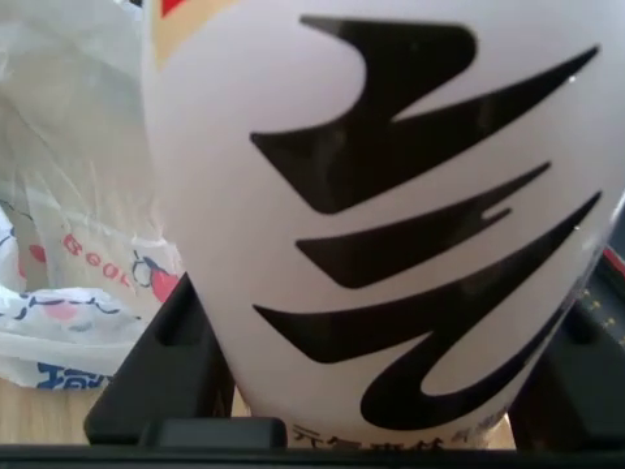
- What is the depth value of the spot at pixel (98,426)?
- 6.9 cm.
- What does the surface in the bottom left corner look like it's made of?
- light wood
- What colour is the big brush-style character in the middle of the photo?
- The big character is black.
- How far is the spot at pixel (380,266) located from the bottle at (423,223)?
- 0.8 cm.
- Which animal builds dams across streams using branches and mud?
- Beavers build dams out of branches and mud.
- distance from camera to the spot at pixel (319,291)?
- 6.0 cm.
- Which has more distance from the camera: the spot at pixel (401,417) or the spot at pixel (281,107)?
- The spot at pixel (401,417).
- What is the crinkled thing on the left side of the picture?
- a plastic bag
